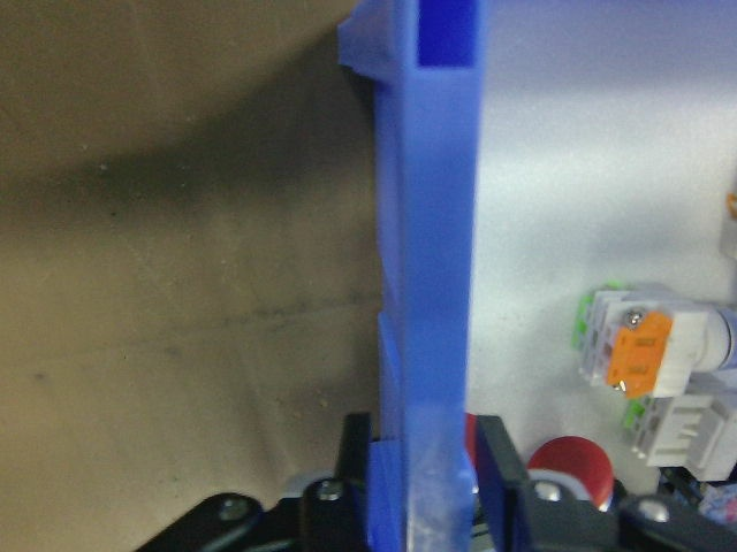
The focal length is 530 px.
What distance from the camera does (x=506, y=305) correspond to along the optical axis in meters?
0.231

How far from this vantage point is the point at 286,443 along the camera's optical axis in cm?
25.3

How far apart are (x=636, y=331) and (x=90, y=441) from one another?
23.9cm

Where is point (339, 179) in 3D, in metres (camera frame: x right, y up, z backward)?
(-0.013, 0.038, -0.210)

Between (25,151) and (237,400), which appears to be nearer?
(25,151)

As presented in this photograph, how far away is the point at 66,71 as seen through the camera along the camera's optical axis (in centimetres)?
18.6

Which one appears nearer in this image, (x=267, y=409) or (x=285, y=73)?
(x=285, y=73)

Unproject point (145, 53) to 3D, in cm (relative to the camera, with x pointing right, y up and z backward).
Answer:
(-8.0, 7.8, -18.7)

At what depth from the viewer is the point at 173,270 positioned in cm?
21.6

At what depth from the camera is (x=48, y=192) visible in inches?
7.86

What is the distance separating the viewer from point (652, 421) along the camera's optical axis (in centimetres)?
23.8

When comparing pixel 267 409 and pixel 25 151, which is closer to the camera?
pixel 25 151

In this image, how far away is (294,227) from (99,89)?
8.4cm

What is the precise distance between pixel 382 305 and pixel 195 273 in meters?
0.079

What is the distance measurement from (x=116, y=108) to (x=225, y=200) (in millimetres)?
49

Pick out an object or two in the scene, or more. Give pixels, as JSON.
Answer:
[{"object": "blue wall", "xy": [426, 288]}]

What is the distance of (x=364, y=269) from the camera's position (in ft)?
0.740

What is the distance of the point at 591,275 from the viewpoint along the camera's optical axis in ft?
0.755
